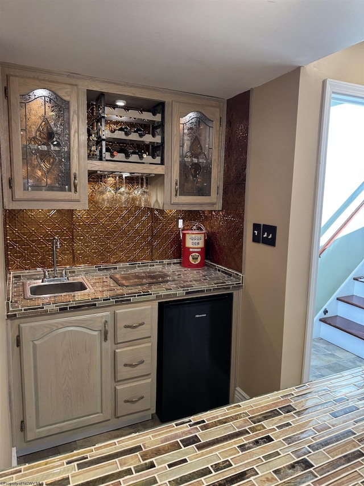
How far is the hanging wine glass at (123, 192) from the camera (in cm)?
266.6
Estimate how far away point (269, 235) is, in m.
2.36
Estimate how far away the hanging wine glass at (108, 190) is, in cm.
259.7
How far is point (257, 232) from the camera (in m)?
2.48
